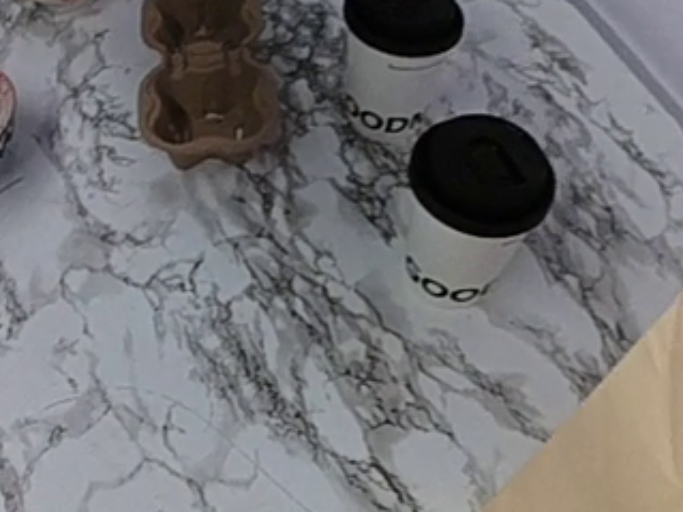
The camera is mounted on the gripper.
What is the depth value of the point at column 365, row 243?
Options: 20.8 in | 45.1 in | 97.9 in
20.8 in
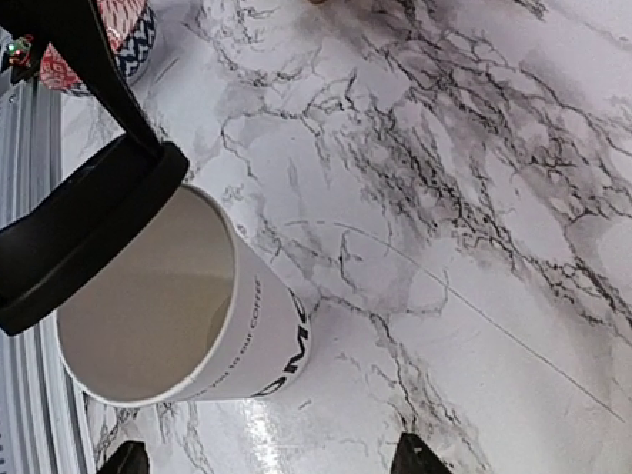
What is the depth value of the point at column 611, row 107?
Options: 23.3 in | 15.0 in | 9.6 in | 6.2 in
9.6 in
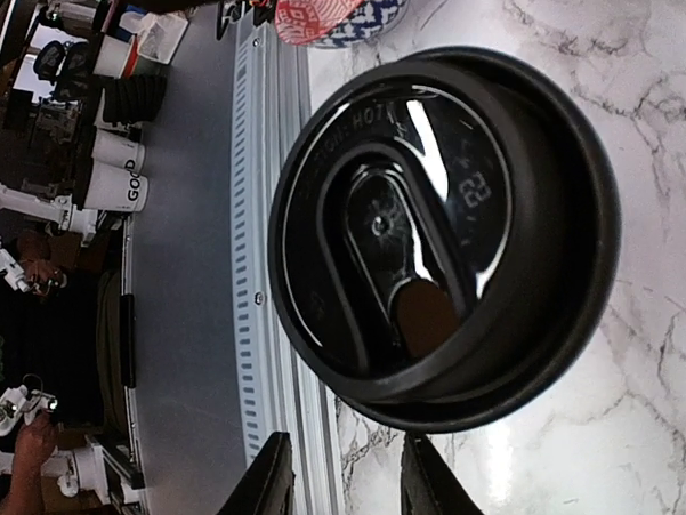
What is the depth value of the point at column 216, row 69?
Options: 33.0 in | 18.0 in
18.0 in
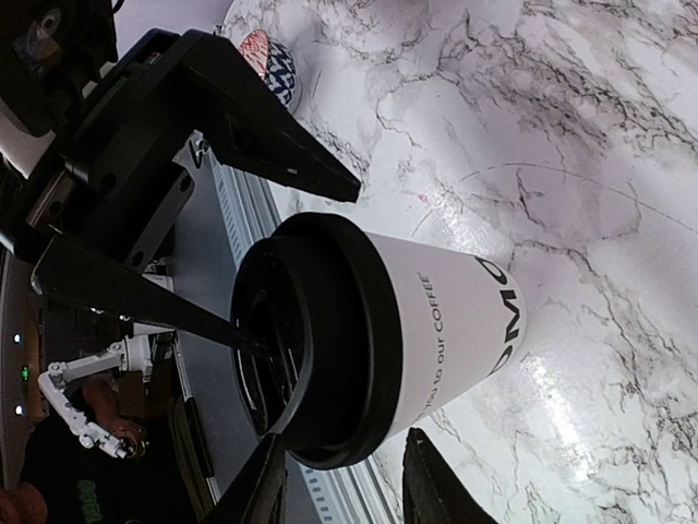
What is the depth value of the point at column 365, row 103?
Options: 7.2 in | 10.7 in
10.7 in
